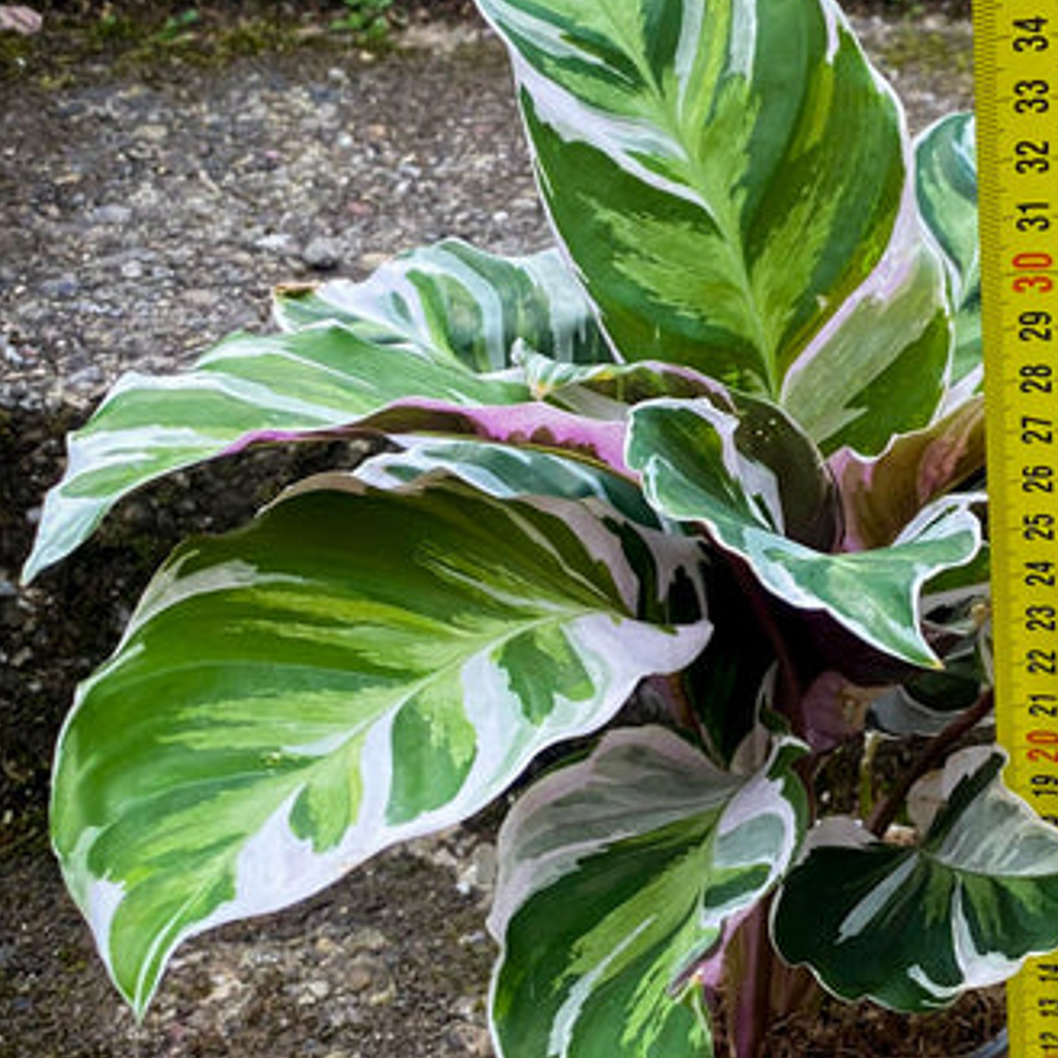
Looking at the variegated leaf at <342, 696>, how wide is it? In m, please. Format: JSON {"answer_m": 0.074}
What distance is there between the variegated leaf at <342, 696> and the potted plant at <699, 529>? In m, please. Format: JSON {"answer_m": 0.106}
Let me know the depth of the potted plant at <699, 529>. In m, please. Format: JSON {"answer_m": 0.711}
